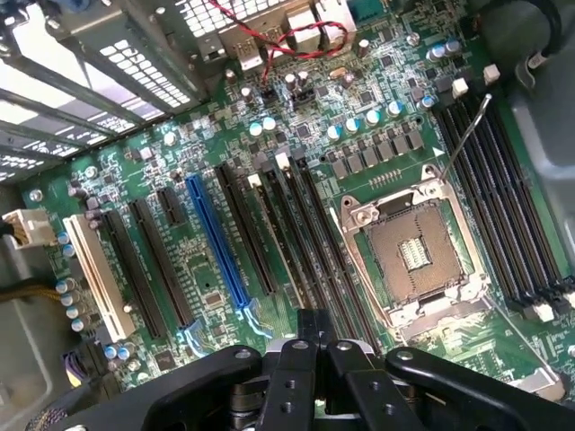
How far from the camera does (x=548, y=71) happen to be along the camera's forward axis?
7.52 inches

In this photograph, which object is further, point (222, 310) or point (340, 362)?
point (222, 310)

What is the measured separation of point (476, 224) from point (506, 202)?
0.072ft

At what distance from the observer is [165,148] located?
236 millimetres

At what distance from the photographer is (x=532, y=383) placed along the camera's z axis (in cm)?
17.7

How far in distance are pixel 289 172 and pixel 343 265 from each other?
0.069m

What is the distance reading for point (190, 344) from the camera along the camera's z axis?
0.222 meters

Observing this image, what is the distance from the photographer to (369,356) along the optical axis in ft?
0.357

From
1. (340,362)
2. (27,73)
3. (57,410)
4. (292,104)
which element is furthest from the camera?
(292,104)

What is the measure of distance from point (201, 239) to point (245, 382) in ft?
0.488

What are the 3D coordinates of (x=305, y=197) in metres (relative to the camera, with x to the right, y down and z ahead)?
(0.012, -0.015, 0.233)

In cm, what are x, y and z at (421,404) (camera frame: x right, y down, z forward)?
(3.8, 5.2, 9.9)

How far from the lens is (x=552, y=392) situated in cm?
22.7

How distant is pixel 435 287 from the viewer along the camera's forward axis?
0.230 meters

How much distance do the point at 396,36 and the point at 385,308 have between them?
0.177 meters

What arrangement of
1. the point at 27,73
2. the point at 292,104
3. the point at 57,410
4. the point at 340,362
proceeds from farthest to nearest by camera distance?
the point at 292,104
the point at 57,410
the point at 27,73
the point at 340,362

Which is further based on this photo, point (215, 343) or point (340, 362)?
point (215, 343)

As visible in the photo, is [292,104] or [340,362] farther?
[292,104]

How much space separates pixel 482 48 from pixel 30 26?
0.797 feet

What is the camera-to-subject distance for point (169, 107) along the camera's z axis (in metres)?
0.217

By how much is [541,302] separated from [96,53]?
10.65 inches

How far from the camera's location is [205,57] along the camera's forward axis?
205 millimetres

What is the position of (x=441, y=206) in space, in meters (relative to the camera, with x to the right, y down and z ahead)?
(0.101, -0.009, 0.229)
